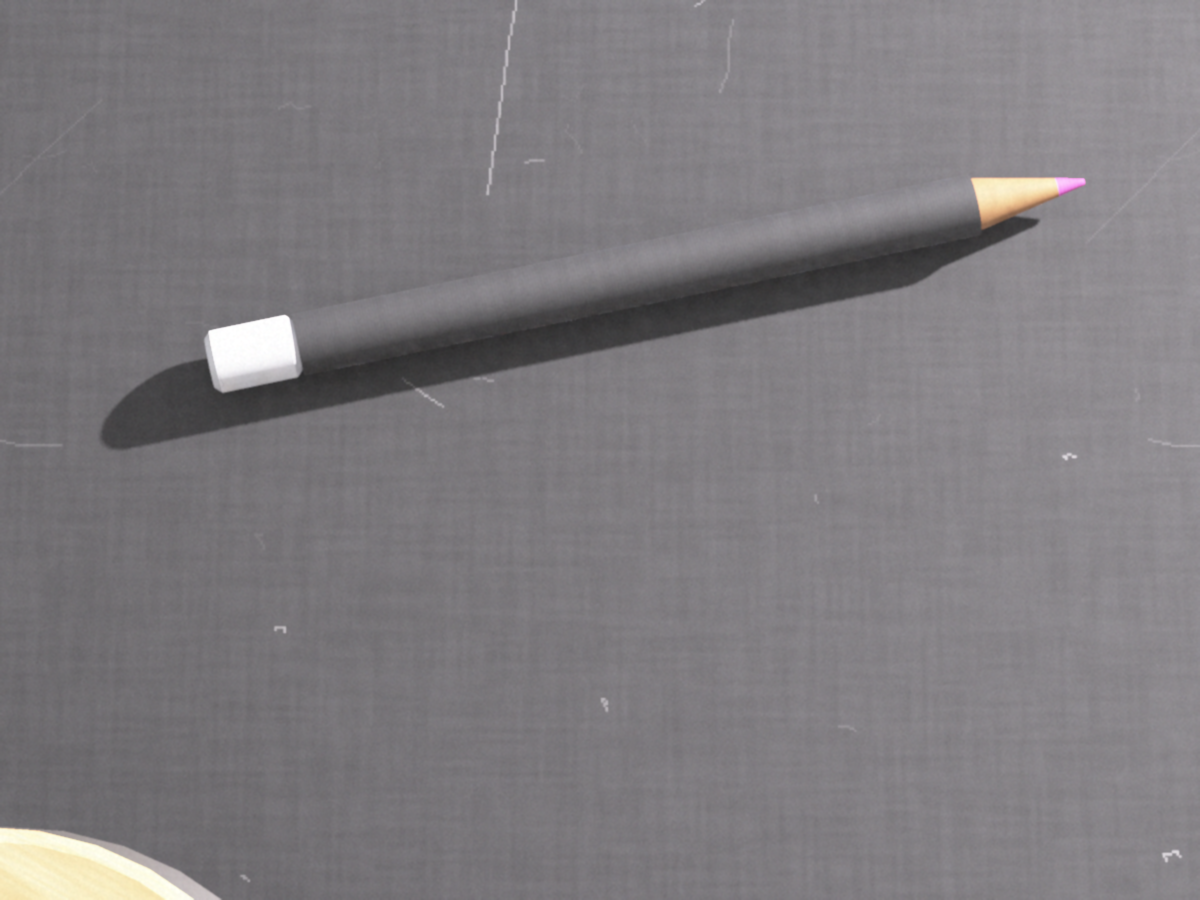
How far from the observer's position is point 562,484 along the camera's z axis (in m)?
0.642

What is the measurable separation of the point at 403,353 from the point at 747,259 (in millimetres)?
54

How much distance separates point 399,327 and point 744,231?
5.4cm

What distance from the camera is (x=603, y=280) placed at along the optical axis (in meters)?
0.641

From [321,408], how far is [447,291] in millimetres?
27

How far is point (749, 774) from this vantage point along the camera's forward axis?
629mm

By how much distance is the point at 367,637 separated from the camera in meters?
0.635

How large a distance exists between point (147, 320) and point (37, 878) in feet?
0.529

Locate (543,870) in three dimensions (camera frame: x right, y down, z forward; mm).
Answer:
(-8, 62, 625)

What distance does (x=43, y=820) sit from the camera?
628mm

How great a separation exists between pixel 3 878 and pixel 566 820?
0.458 ft

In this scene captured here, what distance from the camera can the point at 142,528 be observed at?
64.0 cm

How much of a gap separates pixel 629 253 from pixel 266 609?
77 millimetres

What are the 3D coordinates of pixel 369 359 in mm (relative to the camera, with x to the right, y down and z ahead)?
(-35, -14, 642)

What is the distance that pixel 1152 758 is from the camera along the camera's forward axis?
630 mm

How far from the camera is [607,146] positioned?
2.155ft

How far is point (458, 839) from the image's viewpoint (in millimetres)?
627

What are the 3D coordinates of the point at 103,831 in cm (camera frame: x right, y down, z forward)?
(-7.4, 5.7, 62.7)
